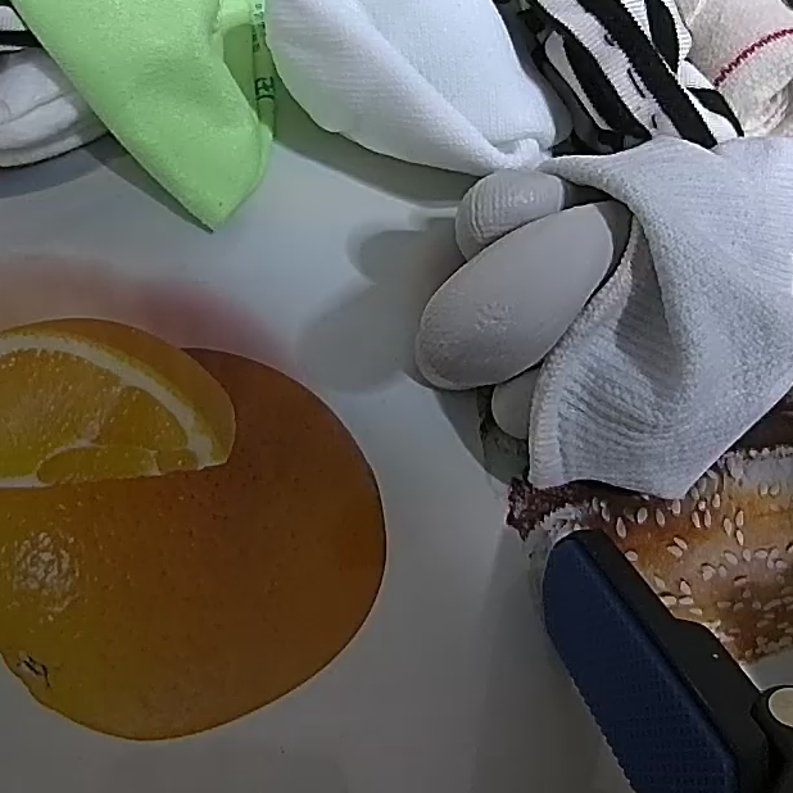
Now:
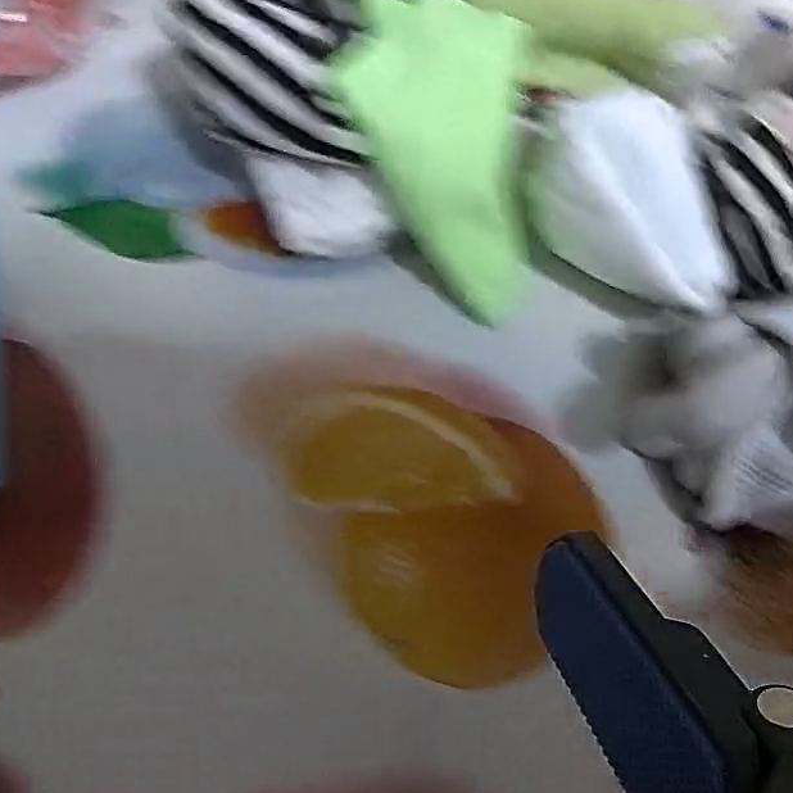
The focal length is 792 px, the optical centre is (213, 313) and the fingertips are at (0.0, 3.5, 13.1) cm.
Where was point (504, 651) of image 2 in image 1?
[188, 684]
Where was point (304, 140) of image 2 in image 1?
out of view
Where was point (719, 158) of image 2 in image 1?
out of view
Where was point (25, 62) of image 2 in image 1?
out of view
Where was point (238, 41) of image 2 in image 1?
out of view
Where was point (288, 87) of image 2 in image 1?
out of view
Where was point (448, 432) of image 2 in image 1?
[134, 374]
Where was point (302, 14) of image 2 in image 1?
out of view
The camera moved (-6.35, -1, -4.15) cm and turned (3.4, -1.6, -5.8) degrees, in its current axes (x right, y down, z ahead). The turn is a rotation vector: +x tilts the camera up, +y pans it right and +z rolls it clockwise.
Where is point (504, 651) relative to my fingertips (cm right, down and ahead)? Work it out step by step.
Match in image 1: (188, 684)
Lens distortion: too large to triangulate
Estimated depth ≈ 14.0 cm
Right of the camera ≈ 5.8 cm
Down from the camera ≈ 6.7 cm
Offset = (right, down, depth) - fingertips = (5.8, 6.7, 14.0) - (0.0, 3.5, 13.1) = (5.8, 3.2, 0.9) cm
Between the fingers? no
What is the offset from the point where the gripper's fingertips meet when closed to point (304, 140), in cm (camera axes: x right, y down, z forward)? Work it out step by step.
Match in image 1: out of view, so can't triangulate
Estimated depth ≈ 19.0 cm
Right of the camera = (x - centre x) * depth / focal length = (304 - 213) * 19.0 / 792 = 2.2 cm
Down from the camera = (y - centre y) * depth / focal length = (140 - 313) * 19.0 / 792 = -4.2 cm
Offset = (right, down, depth) - fingertips = (2.2, -4.2, 19.0) - (0.0, 3.5, 13.1) = (2.2, -7.7, 5.9) cm
Between the fingers? no
